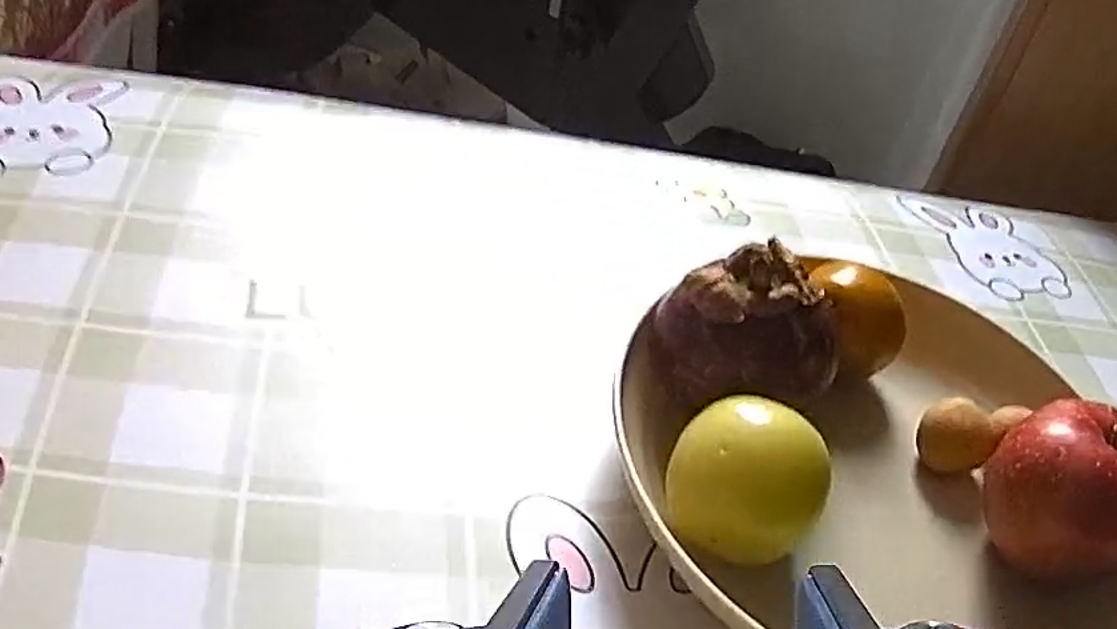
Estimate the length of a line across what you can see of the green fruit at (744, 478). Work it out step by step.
Physical span: about 4.5 cm
Opposite edges: (675, 443), (818, 515)
Span in pixels = sqrt((818 - 675)^2 + (515 - 443)^2) = 160 px
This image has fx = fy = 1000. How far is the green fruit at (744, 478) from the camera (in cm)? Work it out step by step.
Depth = focal length * physical span / span in pixels = 1000 * 4.5 / 160 = 28.1 cm
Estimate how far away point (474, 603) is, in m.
0.260
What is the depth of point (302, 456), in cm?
27.6
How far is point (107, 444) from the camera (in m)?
0.255
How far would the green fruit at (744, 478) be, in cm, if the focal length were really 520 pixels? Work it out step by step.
Depth = focal length * physical span / span in pixels = 520 * 4.5 / 160 = 14.6 cm
